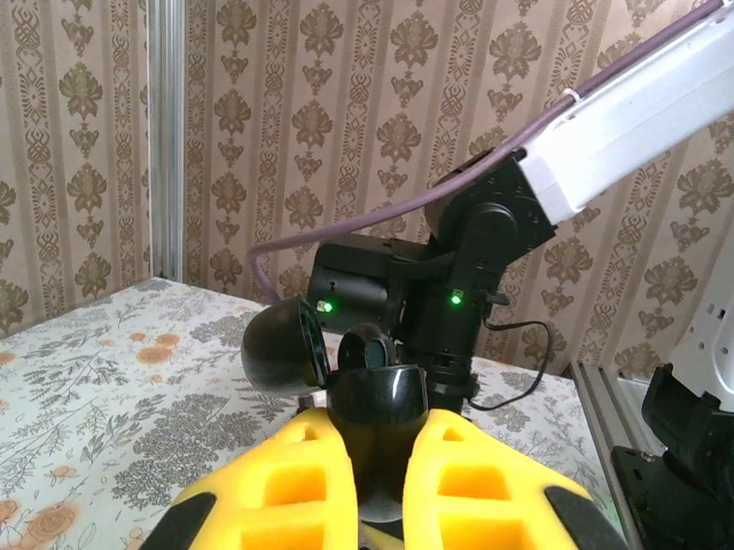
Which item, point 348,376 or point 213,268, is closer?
point 348,376

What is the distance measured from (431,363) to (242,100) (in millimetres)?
596

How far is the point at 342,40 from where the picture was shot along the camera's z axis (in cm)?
65.7

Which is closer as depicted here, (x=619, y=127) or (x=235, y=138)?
(x=619, y=127)

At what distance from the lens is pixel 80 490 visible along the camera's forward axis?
355 mm

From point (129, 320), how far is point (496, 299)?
533 mm

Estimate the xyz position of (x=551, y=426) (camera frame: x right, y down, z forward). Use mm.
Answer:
(214, 180, 528)

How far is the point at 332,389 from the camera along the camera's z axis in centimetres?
8.7

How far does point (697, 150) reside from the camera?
1.906ft

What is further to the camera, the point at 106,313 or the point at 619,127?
the point at 106,313

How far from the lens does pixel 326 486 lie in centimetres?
6.5

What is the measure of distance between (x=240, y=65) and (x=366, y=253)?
22.12 inches

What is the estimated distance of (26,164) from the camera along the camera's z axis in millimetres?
561

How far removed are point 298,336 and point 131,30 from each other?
77.4 centimetres

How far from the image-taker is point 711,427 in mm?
330

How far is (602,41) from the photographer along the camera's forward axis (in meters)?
0.58

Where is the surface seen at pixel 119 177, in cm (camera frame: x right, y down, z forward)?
(-40.0, -15.7, 70.6)
